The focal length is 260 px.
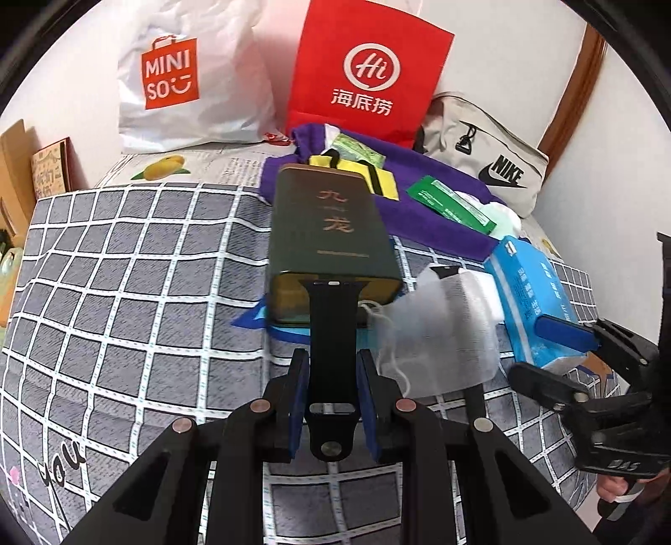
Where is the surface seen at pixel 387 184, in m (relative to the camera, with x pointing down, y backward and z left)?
(-0.125, -0.280, -0.066)

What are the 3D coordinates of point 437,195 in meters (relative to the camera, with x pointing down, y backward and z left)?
(-0.133, -0.319, -0.147)

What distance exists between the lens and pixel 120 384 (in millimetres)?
118

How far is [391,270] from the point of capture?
0.490 feet

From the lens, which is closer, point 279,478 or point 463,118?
point 279,478

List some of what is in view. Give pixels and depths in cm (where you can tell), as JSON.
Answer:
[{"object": "red paper bag", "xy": [369, 76], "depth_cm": 28.7}, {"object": "white plastic bag", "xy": [185, 84]}, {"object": "dark green tin", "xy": [331, 227], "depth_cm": 15.6}, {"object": "checked bedspread", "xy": [126, 294], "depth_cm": 15.5}, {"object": "black watch strap", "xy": [334, 319], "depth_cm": 11.8}]

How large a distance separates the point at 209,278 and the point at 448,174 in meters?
0.414

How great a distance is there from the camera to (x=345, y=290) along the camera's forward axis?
12.0 cm

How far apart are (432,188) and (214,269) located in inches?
11.82

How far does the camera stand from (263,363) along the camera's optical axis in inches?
6.03

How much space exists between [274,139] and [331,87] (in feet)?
0.411

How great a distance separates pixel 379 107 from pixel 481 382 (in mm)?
402

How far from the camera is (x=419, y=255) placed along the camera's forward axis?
256mm

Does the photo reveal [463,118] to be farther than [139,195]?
Yes

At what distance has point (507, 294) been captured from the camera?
236 millimetres

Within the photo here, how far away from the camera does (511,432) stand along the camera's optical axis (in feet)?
0.514

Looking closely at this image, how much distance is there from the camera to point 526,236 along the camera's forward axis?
39.7 cm

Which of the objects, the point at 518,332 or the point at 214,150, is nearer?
the point at 518,332
